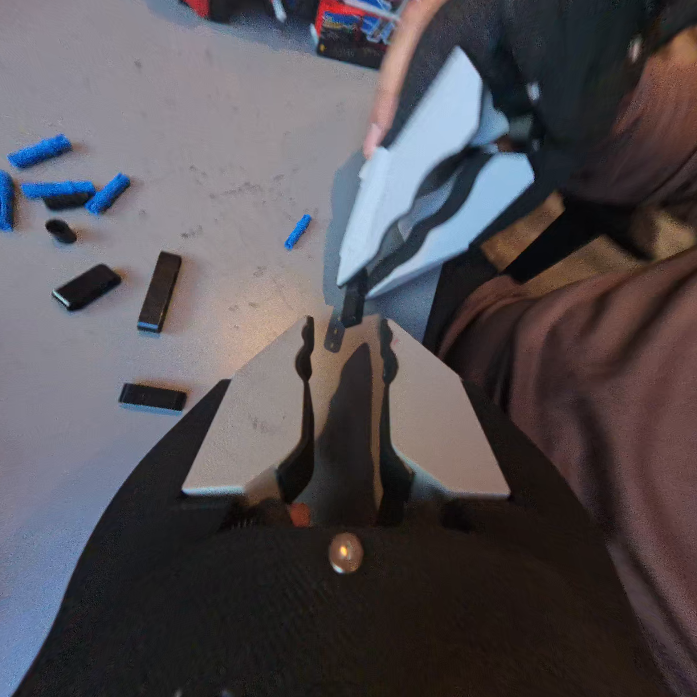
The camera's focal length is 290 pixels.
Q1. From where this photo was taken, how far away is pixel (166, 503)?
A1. Maybe 0.06 meters.

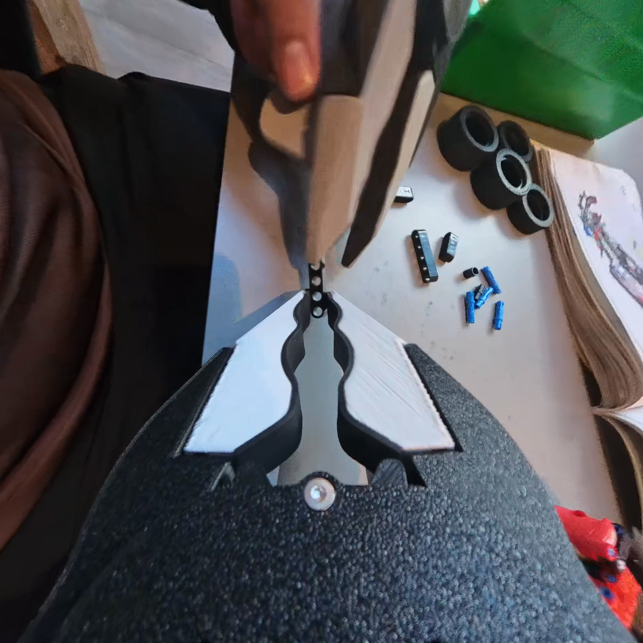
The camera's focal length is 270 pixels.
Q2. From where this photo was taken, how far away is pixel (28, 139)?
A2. Maybe 0.15 meters.

